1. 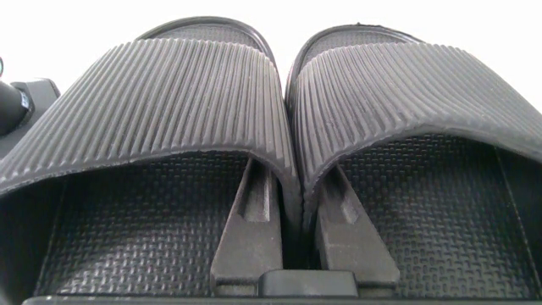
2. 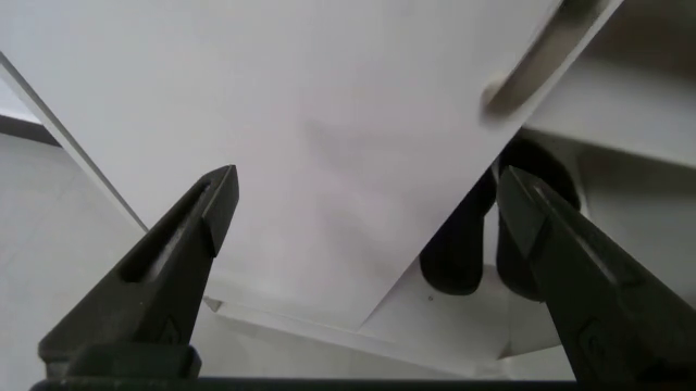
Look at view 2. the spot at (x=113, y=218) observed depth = 0.679 metres
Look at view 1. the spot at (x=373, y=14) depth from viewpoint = 0.337 metres
